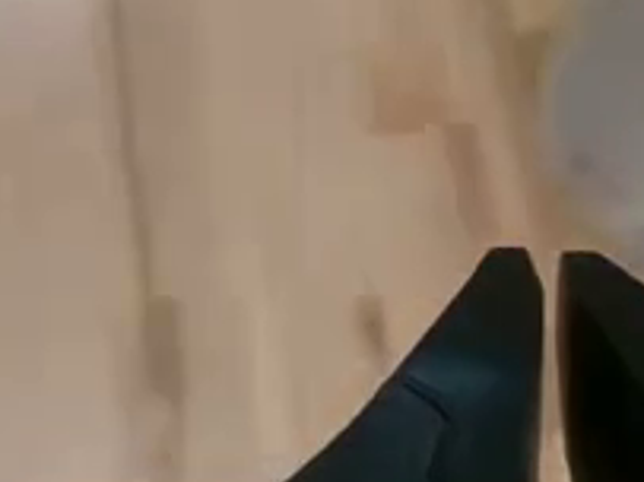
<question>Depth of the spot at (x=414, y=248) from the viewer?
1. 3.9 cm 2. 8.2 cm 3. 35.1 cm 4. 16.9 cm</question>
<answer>3.</answer>
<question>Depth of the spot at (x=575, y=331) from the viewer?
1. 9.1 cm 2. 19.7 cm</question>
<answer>1.</answer>
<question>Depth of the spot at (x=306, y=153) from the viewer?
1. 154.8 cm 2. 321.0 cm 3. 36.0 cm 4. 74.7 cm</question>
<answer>3.</answer>
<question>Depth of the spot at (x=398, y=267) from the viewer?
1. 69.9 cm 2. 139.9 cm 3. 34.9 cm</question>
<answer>3.</answer>
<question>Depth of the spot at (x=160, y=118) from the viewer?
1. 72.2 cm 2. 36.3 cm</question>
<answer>2.</answer>
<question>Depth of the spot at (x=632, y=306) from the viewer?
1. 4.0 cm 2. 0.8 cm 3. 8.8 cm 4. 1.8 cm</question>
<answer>3.</answer>
